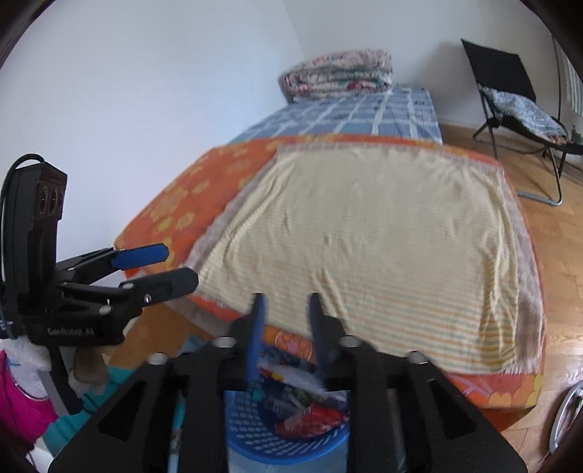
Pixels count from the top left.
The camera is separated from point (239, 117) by 43.3 inches.
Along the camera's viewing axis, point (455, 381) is 6.5 inches out.
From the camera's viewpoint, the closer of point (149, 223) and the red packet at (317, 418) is the red packet at (317, 418).
